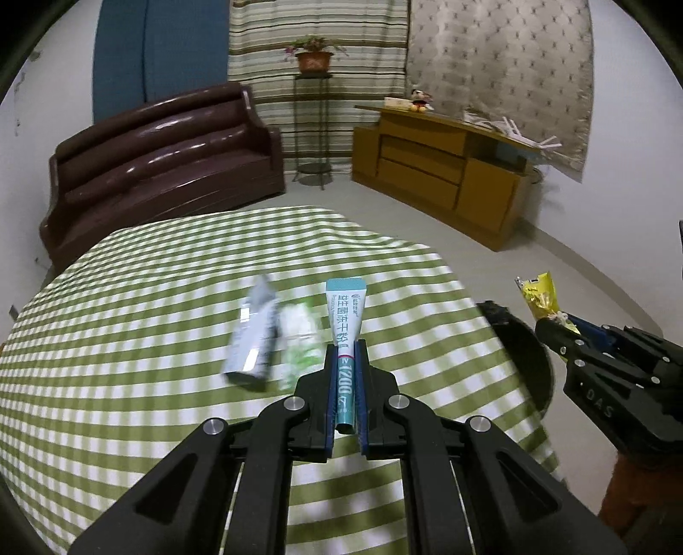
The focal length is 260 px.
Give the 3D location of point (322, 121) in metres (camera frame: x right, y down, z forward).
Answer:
(-0.197, -1.407, 1.904)

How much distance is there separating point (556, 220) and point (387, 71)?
1854mm

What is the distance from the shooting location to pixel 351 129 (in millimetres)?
2014

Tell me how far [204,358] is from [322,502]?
158 millimetres

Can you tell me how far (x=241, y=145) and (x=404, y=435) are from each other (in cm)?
229.3

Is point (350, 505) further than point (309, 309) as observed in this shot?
No

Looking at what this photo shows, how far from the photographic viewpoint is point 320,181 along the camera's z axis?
2059 mm

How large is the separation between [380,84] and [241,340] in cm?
246.1

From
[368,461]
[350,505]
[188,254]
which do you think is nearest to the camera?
[350,505]

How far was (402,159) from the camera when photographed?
64.87 inches

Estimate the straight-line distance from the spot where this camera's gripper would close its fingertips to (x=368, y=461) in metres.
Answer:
0.09

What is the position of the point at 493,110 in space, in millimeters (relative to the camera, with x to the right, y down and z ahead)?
(1043, -1243, 1314)

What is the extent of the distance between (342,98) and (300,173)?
782mm

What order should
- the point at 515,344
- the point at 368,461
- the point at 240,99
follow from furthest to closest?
the point at 240,99, the point at 515,344, the point at 368,461

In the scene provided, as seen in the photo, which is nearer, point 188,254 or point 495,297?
point 188,254

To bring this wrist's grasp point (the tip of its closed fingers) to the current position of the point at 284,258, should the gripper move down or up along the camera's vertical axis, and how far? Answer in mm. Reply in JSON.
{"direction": "up", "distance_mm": 72}

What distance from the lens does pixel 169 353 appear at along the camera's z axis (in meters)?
0.21

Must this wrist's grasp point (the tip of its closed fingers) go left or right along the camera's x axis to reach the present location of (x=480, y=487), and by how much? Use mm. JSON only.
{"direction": "right", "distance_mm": 33}

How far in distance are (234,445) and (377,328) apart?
0.19 metres

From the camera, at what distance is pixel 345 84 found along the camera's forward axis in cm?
177.0

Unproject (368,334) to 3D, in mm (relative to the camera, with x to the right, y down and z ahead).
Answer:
(20, 43, 233)

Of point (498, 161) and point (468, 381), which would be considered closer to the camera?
point (468, 381)

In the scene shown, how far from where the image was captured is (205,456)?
0.163 feet

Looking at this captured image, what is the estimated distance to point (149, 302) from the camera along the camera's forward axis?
0.833ft

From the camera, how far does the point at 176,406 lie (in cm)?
16.9

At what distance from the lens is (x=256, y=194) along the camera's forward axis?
1759 mm

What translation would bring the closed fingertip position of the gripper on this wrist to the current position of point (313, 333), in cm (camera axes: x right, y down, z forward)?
(-2.5, 0.2, 7.5)
